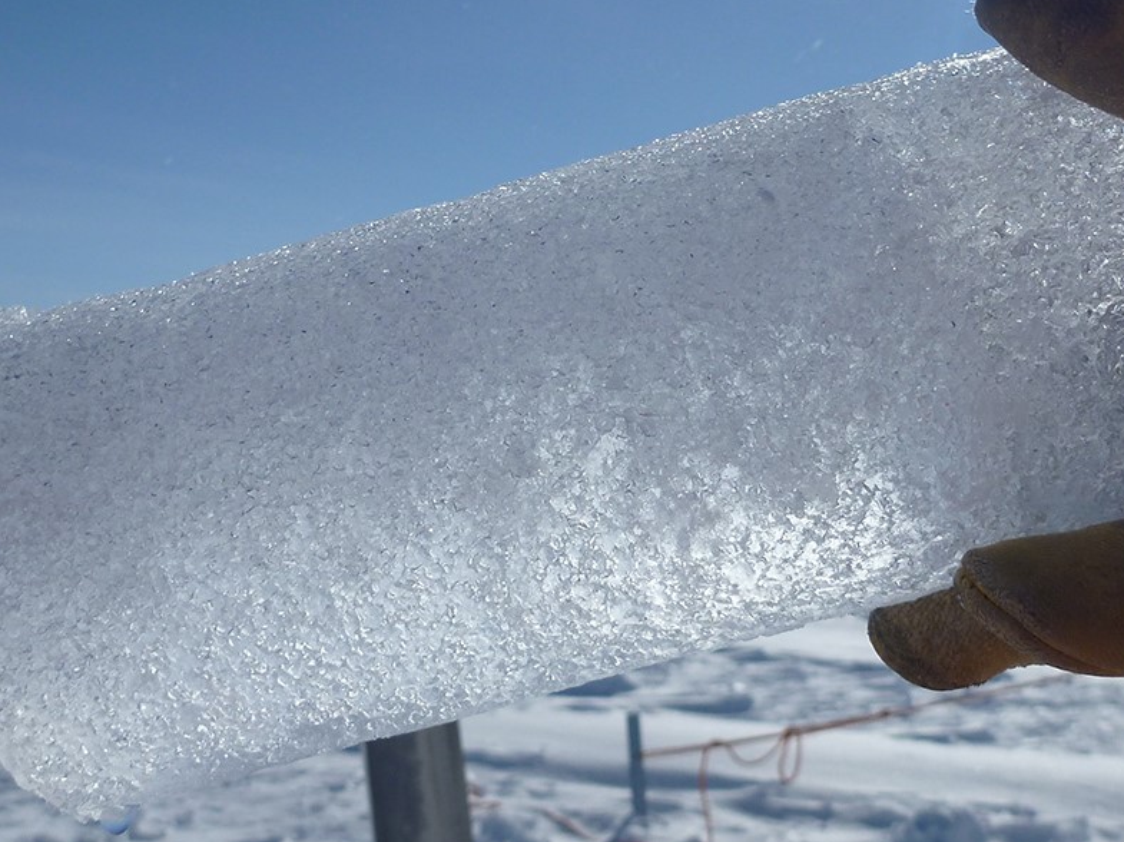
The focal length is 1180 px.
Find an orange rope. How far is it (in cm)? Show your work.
Position in the image: (795, 738)
Edges: (640, 756), (1058, 676)
Size in pixels = sqrt((1058 - 640)**2 + (756 - 676)**2) = 426 px
True size ~ 149.3 cm
Depth = focal length * true size / size in pixels = 1180 * 149.3 / 426 = 413.6 cm
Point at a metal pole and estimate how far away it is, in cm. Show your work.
Position in the image: (637, 768)
Edges: (632, 712), (643, 821)
Size in pixels = sqrt((643 - 632)**2 + (821 - 712)**2) = 110 px
True size ~ 34.7 cm
Depth = focal length * true size / size in pixels = 1180 * 34.7 / 110 = 372.2 cm
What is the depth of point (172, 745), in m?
1.333
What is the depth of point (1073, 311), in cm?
127.8
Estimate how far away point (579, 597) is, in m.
1.297
